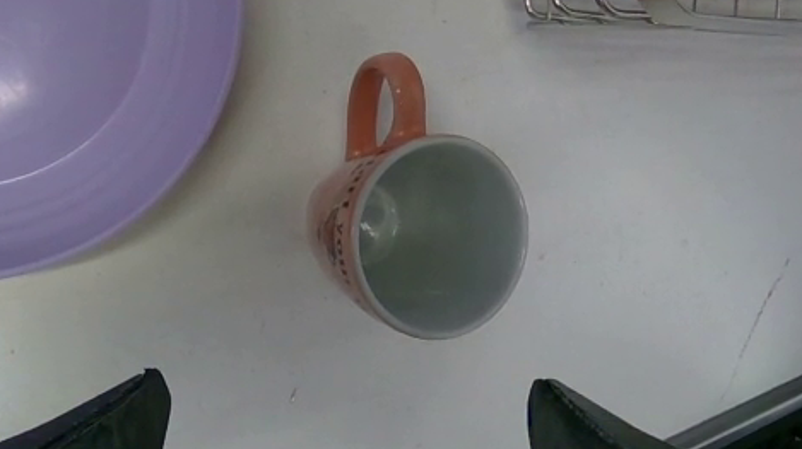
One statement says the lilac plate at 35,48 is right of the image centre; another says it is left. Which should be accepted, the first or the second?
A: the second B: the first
A: the second

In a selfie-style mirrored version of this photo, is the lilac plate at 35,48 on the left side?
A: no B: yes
A: no

